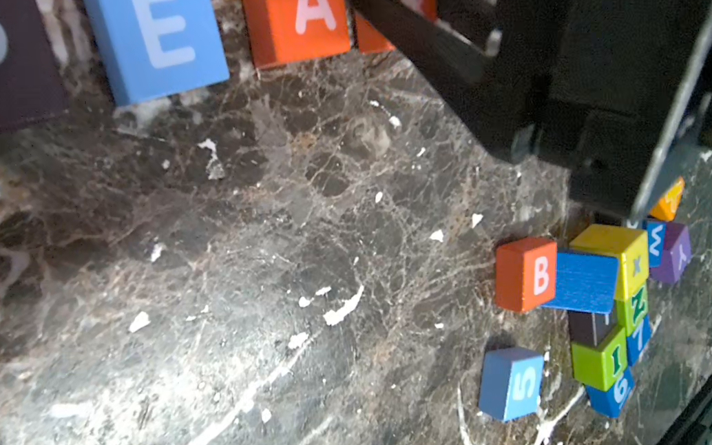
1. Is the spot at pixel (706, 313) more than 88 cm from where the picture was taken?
No
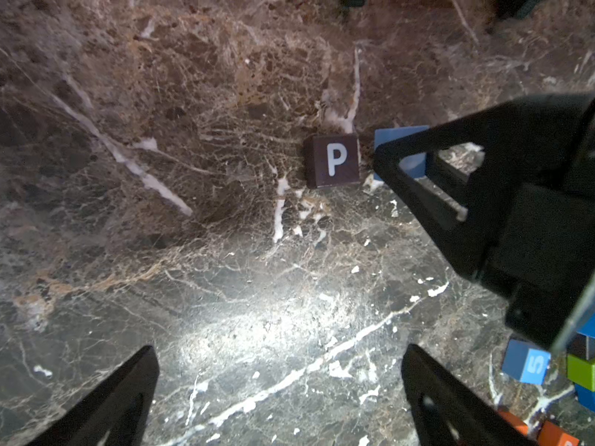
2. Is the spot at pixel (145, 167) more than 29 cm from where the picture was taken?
No
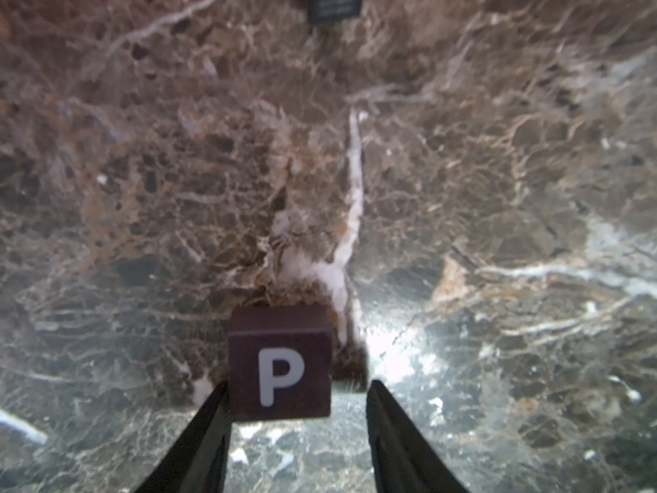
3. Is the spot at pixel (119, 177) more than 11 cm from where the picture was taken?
No
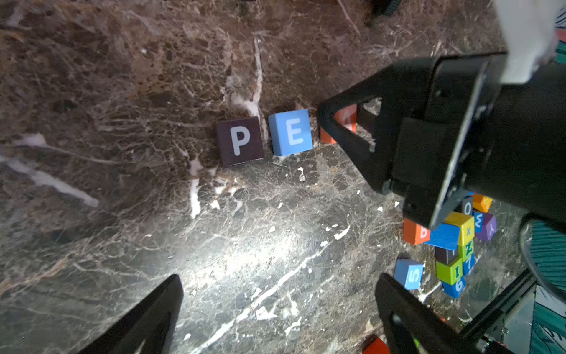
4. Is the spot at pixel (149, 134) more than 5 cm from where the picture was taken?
Yes
